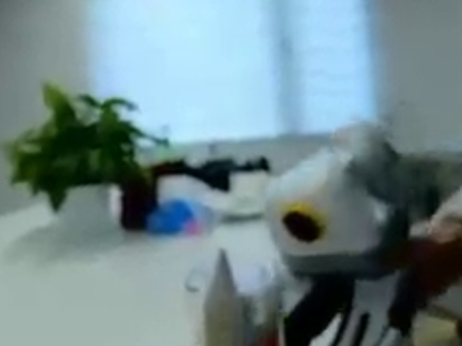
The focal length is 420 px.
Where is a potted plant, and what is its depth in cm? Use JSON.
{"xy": [80, 154], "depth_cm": 89.1}
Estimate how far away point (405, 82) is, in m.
2.08
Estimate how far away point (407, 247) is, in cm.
23.4
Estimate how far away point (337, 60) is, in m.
2.15
